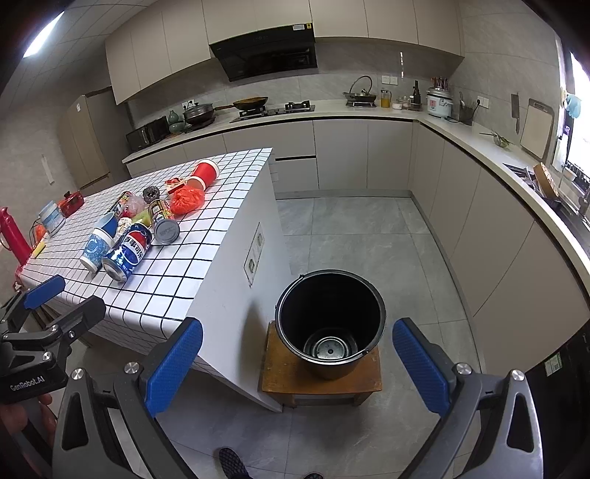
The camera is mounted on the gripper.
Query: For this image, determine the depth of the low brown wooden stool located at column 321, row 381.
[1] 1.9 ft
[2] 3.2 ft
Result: 1
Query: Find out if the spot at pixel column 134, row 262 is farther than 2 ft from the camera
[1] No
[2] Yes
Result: 1
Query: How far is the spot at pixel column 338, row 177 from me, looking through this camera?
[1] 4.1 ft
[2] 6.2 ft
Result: 2
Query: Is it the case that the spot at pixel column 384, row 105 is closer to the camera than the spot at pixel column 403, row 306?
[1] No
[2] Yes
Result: 1
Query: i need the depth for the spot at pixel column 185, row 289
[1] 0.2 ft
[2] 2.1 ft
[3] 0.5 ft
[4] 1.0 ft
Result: 4
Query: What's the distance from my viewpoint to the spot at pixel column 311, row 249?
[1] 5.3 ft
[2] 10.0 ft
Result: 1
